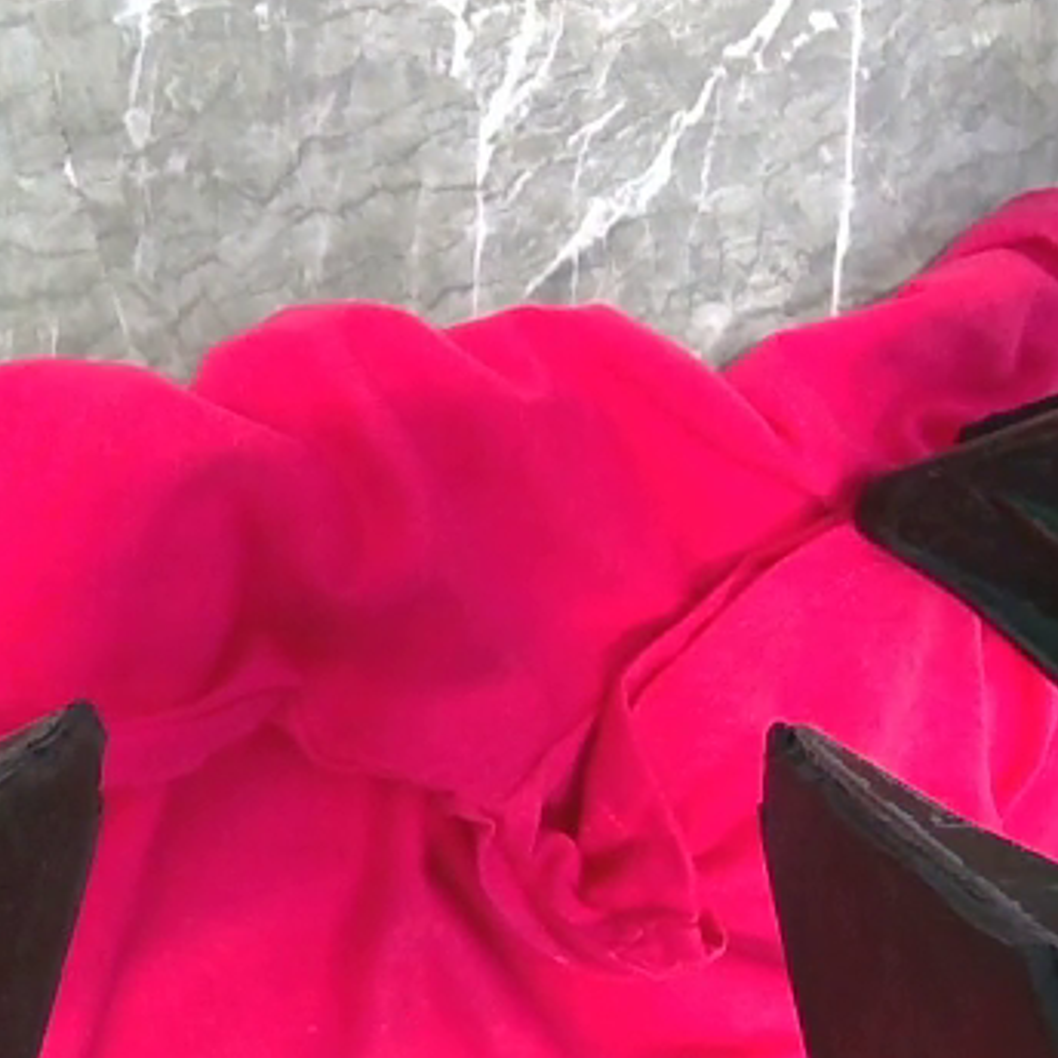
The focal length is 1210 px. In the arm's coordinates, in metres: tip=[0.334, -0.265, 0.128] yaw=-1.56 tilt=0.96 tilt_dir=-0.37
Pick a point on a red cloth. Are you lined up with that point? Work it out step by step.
Red cloth: pixel (435, 622)
Going straight down, the gripper lands at: (222, 684)
Gap right in the picture ≈ 0.041 m
Gap up in the picture ≈ 0.012 m
Picture right, in the arm's axes = (cos(yaw), sin(yaw)) = (cos(-1.56), sin(-1.56)) = (0.011, -1.000)
Picture up, in the arm's axes = (-sin(yaw), cos(yaw)) = (1.000, 0.011)
Move = gap right * picture right + gap up * picture up = 0.041 * (0.011, -1.000) + 0.012 * (1.000, 0.011) = (0.012, -0.041) m
Target = tip + move = (0.334, -0.265) + (0.012, -0.041) = (0.346, -0.306) m
Distance to move = sqrt(0.012^2 + (-0.041)^2) = 0.043 m
Lined up (within 0.02 m)? 0.043 >= 0.02, so no
